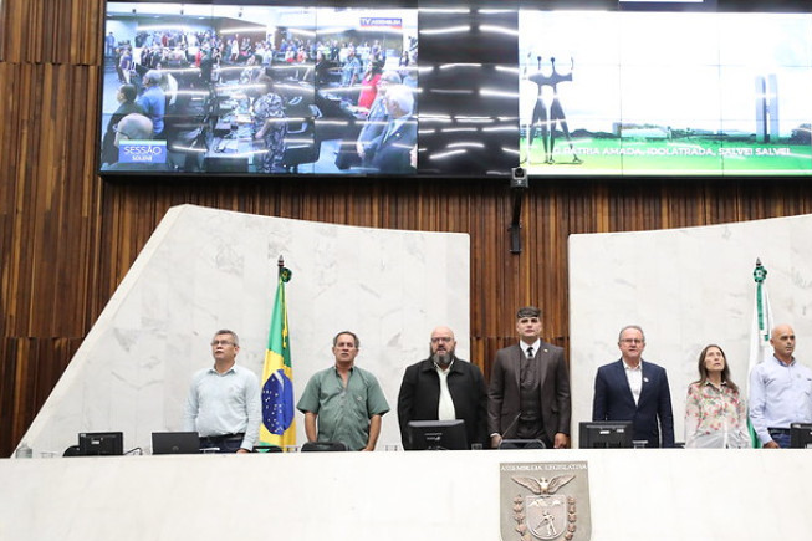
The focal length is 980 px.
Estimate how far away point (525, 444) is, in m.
4.963
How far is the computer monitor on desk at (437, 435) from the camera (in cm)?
483.6
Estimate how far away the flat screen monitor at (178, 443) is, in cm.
487.9
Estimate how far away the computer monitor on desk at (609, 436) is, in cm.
487.9
